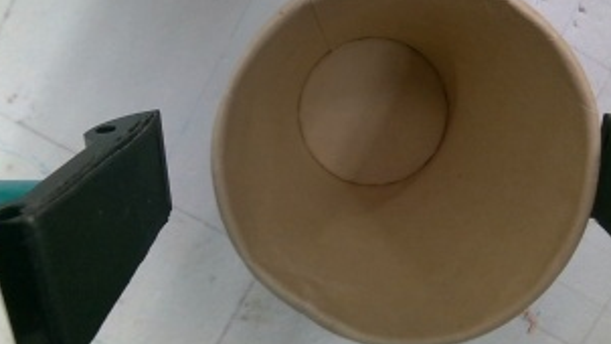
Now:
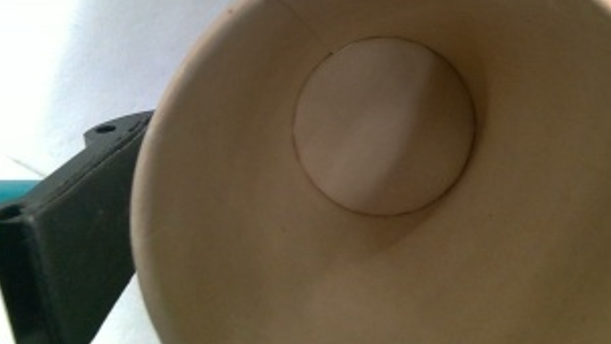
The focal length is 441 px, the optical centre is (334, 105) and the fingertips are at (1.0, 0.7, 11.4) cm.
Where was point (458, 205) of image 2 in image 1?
[434, 172]
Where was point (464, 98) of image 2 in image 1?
[438, 86]
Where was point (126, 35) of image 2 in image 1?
[156, 37]
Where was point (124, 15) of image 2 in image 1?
[155, 20]
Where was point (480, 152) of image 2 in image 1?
[451, 131]
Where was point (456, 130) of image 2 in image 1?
[432, 113]
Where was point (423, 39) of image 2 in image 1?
[404, 38]
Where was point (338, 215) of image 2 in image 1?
[338, 185]
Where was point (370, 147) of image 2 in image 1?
[363, 128]
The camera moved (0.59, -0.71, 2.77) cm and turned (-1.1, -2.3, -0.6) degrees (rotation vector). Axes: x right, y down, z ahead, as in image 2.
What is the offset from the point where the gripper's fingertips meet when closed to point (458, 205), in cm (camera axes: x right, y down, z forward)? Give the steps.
Same point in image 1: (434, 172)
Lens distortion: small
With the camera's turn undone = (434, 172) rotated by (1.1, 2.3, 0.6) degrees = (452, 165)
Disparity in y = 165 - 205 = -40 px
Pixels from centre = 165 - 105 = 60 px
Depth = (focal length * move down - pixels from centre * move ahead) / disparity = (441 * (-0.71) - 60 * 2.77) / (-40) = (-313.11 - 166.2) / (-40) = -479.31 / (-40) = 12.0 cm
Right of the camera = (x - centre x) * depth / focal length = (458 - 334) * 12.0 / 441 = 3.4 cm
Down from the camera = (y - centre y) * depth / focal length = (205 - 105) * 12.0 / 441 = 2.7 cm
From the fingertips = (right, down, depth) - fingertips = (3.4, 2.7, 12.0) - (1.0, 0.7, 11.4) = (2.4, 2.0, 0.6) cm
Between the fingers? no
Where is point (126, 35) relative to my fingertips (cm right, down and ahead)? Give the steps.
Same point in image 1: (156, 37)
Lens distortion: small
With the camera's turn undone = (156, 37) rotated by (1.1, 2.3, 0.6) degrees = (176, 28)
Disparity in x = 176 - 126 = 50 px
Pixels from centre = 176 - 334 = -158 px
Depth = (focal length * move right - pixels from centre * move ahead) / disparity = (441 * 0.59 - (-158) * 2.77) / 50 = (260.19 - (-437.66)) / 50 = 697.85 / 50 = 14.0 cm
Right of the camera = (x - centre x) * depth / focal length = (126 - 334) * 14.0 / 441 = -6.6 cm
Down from the camera = (y - centre y) * depth / focal length = (35 - 105) * 14.0 / 441 = -2.2 cm
From the fingertips = (right, down, depth) - fingertips = (-6.6, -2.2, 14.0) - (1.0, 0.7, 11.4) = (-7.6, -2.9, 2.6) cm
Between the fingers? no
